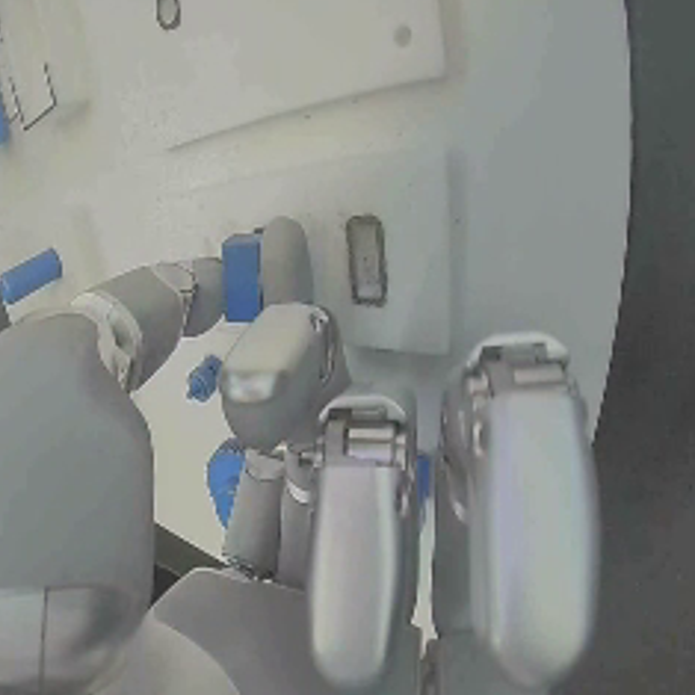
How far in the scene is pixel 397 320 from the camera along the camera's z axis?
0.435 ft

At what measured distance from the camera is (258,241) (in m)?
0.123

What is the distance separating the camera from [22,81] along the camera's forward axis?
0.452 feet

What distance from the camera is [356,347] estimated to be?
153 mm

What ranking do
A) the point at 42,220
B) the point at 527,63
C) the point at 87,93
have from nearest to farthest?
the point at 527,63, the point at 87,93, the point at 42,220

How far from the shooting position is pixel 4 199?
0.210m

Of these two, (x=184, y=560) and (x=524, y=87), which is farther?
(x=184, y=560)

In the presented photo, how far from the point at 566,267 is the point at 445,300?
0.122ft

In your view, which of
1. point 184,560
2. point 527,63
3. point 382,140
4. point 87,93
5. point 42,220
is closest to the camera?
point 527,63

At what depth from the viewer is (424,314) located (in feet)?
0.421

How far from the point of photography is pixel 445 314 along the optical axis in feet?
0.413

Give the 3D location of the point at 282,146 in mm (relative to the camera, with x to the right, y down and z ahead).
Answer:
(-20, -54, 129)

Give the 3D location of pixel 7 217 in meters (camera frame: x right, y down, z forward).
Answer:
(-0.244, -0.082, 0.216)

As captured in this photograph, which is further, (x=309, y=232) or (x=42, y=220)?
(x=42, y=220)

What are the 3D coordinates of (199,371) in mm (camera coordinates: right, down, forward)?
(-68, 9, 178)

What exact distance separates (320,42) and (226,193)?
5.8 cm

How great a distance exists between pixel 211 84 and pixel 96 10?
0.244ft

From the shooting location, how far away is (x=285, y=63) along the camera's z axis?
0.363 ft

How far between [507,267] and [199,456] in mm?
189

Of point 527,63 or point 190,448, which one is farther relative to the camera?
point 190,448

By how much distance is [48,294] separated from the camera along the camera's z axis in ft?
0.664

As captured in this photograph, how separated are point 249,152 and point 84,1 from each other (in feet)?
0.340

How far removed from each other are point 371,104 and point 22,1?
16.7 centimetres
